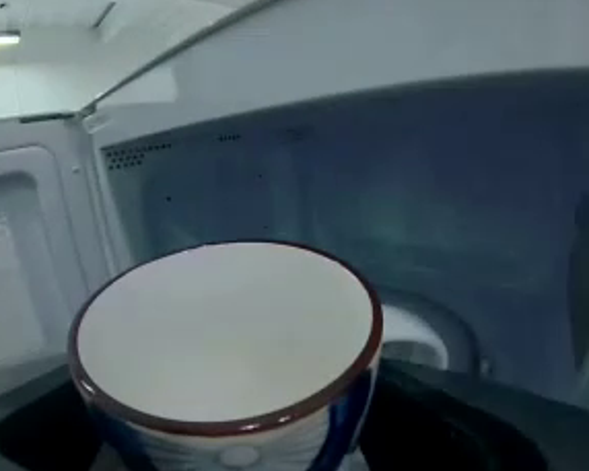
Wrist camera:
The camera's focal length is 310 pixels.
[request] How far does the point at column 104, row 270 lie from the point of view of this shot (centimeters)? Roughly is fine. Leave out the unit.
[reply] 20
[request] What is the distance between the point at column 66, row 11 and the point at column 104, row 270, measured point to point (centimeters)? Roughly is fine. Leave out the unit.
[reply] 348
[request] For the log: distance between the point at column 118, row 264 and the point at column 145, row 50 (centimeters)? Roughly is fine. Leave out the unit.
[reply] 406
